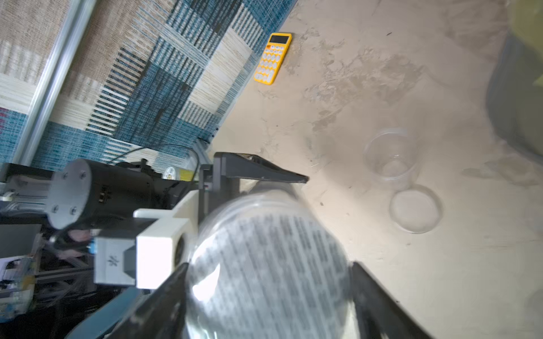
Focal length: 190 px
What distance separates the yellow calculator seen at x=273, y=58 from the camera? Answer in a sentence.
The yellow calculator seen at x=273, y=58 is at a depth of 56.3 centimeters.
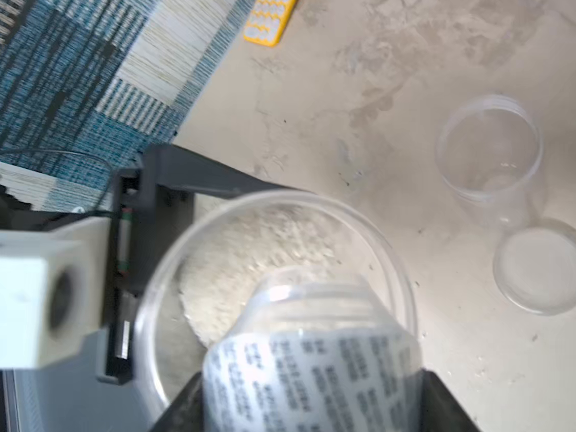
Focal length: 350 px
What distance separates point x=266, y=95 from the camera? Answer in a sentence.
Point x=266, y=95 is at a depth of 52.4 centimeters.
